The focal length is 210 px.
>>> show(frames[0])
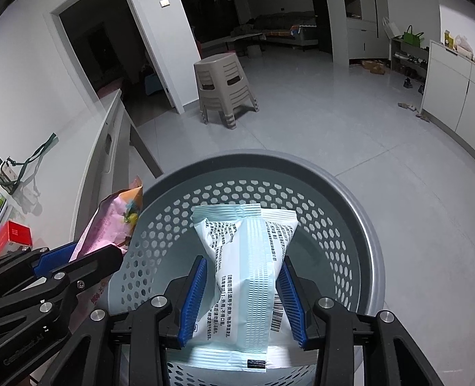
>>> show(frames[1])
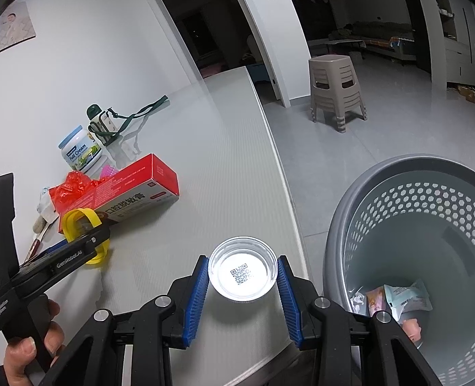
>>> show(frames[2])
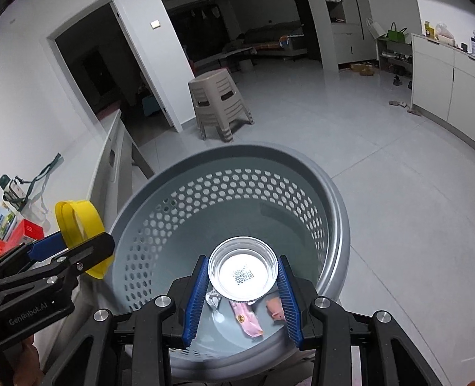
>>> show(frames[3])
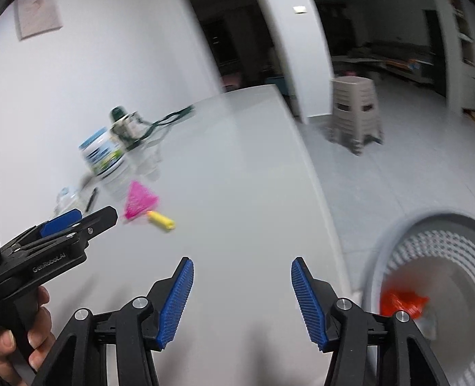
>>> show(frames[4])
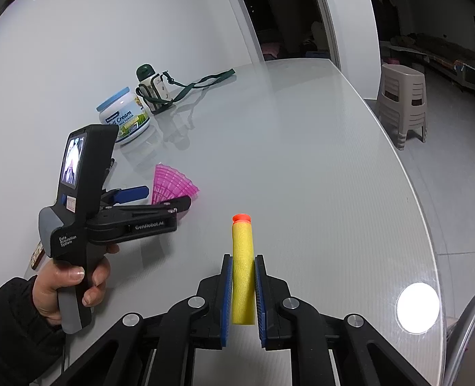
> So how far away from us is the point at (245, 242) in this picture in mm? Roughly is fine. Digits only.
122
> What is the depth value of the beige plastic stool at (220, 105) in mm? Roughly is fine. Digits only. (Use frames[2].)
1551
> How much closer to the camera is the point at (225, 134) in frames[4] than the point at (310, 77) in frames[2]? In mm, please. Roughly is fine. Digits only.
2180
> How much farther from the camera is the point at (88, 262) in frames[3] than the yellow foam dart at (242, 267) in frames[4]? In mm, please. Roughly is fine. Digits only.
190
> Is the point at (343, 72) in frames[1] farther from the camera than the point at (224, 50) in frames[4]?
no
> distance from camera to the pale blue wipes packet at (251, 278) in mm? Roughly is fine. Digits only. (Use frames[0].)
86
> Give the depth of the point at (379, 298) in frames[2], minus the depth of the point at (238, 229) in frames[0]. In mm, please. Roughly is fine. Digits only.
495
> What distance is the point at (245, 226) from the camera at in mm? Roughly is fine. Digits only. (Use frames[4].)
131
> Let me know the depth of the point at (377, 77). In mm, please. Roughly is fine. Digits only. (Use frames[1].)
2160
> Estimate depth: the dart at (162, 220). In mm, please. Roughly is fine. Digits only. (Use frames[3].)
298
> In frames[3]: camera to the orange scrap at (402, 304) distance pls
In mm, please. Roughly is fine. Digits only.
218
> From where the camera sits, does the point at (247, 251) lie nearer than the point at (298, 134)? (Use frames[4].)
yes
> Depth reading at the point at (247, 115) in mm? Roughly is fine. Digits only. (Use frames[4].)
410
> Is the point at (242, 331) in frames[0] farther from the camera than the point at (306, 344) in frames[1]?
yes
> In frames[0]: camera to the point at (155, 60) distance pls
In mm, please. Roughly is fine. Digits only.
1690
